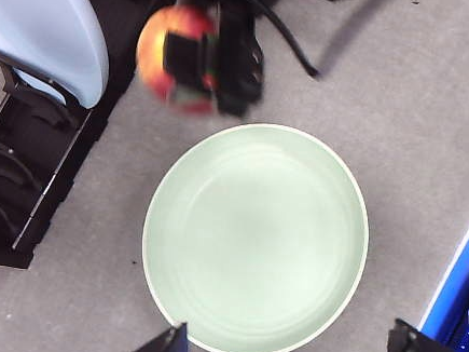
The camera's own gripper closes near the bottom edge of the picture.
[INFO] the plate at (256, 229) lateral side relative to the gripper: left
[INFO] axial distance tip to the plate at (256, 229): 0.295 m
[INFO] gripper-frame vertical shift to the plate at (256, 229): 0.073 m down
